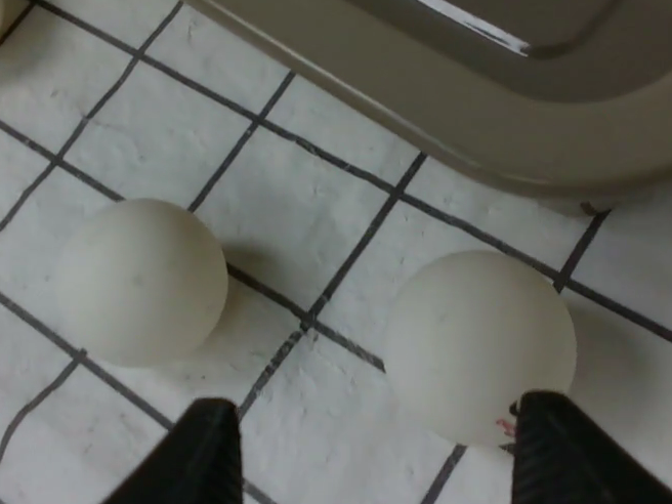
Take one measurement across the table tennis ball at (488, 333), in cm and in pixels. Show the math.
Physical size ≈ 4.0 cm
Edge pixels: (405, 411), (546, 281)
Size in pixels = √((546 - 405)² + (411 - 281)²) = 192 px
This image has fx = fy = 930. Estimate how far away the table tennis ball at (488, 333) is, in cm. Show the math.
Depth = focal length × physical size / size in pixels = 930 × 4.0 / 192 = 19.4 cm
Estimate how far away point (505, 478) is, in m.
0.205
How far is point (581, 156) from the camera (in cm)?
13.5
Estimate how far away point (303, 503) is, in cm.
21.3
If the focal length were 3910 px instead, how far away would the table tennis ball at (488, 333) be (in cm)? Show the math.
Depth = focal length × physical size / size in pixels = 3910 × 4.0 / 192 = 81.5 cm
